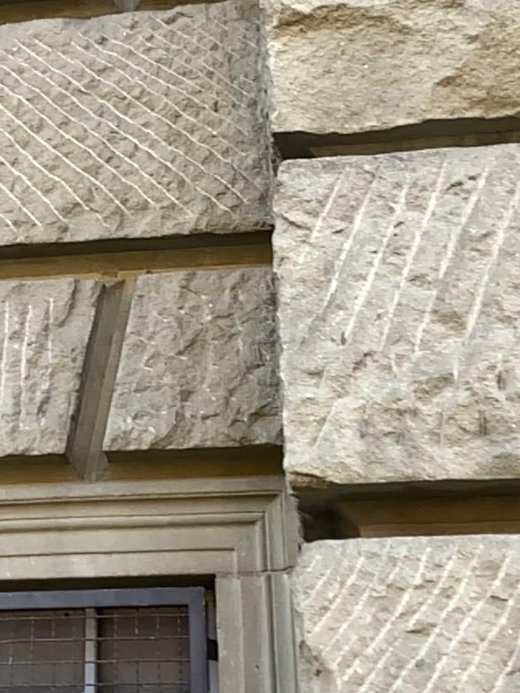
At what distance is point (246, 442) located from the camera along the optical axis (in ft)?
6.95

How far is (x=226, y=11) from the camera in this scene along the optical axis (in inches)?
93.6

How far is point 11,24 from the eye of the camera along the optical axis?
2.39 metres

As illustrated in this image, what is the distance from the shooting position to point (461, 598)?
162cm

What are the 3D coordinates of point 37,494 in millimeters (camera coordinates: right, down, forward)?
(-346, 230, 2160)

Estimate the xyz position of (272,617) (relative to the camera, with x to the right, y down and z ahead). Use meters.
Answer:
(0.02, 0.39, 2.05)

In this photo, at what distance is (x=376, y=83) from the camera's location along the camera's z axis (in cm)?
192

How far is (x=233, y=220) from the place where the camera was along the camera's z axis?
88.1 inches

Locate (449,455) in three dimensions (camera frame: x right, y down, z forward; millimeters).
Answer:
(222, 127, 1691)

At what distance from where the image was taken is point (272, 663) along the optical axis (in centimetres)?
204

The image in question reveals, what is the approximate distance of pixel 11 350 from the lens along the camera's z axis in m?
2.19

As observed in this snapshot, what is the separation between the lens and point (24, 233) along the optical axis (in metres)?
2.25
